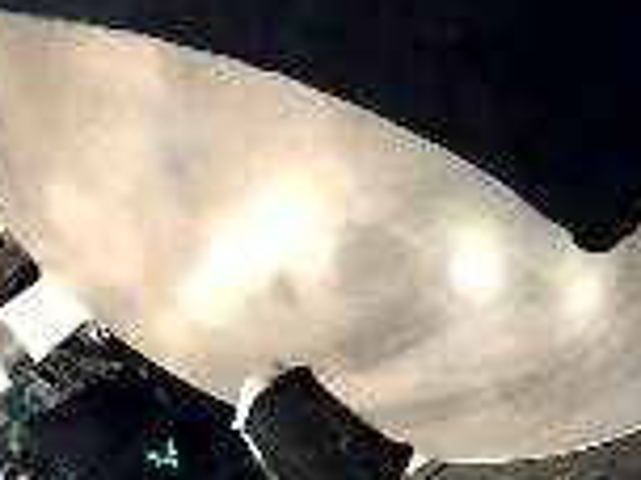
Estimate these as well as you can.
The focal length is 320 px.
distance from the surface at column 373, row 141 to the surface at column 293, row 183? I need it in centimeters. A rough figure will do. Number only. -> 4
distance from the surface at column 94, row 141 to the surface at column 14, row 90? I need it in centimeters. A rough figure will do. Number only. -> 10
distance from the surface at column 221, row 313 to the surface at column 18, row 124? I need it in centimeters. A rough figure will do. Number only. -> 22
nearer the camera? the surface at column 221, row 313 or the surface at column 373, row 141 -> surface at column 373, row 141
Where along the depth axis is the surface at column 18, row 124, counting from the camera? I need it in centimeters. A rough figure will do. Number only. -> 16
